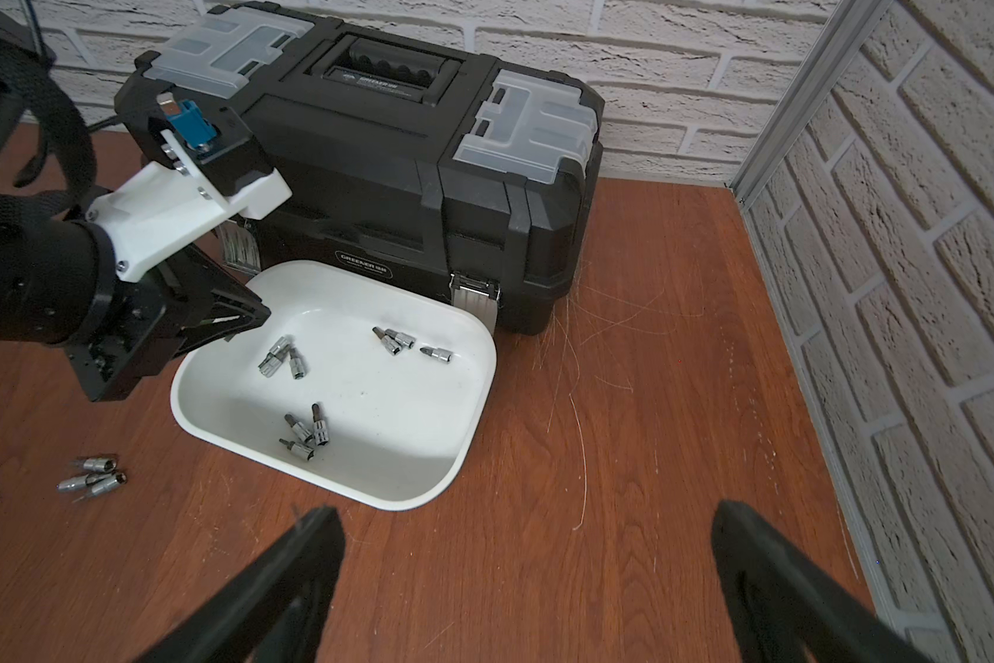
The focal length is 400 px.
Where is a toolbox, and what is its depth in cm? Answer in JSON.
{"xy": [433, 151], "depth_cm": 30.9}
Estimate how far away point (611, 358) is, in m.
0.429
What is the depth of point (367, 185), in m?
0.311
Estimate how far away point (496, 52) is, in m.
0.488
